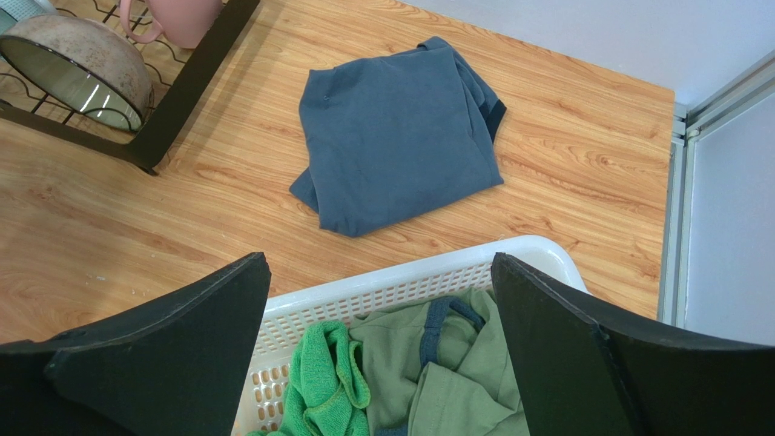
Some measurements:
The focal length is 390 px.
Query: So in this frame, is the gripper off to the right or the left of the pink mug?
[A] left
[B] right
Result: B
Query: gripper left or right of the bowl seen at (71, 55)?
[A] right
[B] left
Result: A
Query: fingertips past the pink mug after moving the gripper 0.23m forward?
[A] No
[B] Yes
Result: A
